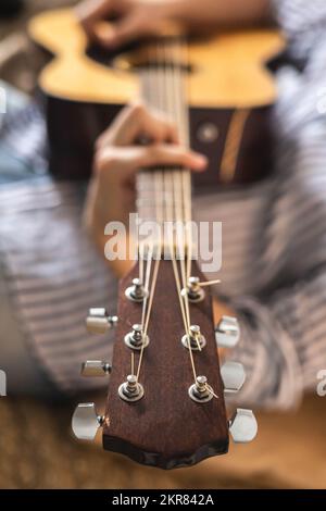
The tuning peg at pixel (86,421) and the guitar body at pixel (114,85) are 52 cm apart.
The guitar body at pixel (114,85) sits 108 cm from the camera.
